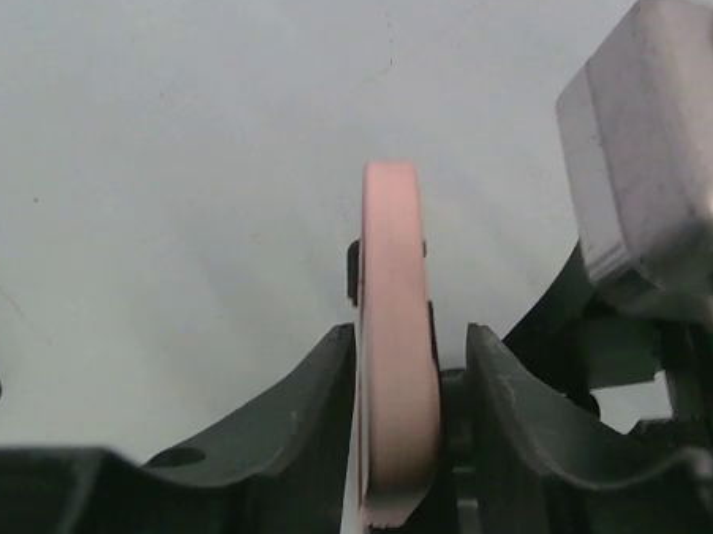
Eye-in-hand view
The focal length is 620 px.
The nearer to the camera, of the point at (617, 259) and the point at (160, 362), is the point at (617, 259).
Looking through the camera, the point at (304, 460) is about 3.6 inches away.
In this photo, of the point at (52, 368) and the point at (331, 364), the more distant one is the point at (52, 368).
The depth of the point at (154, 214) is 16.1 inches.
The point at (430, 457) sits 4.7 inches from the camera.
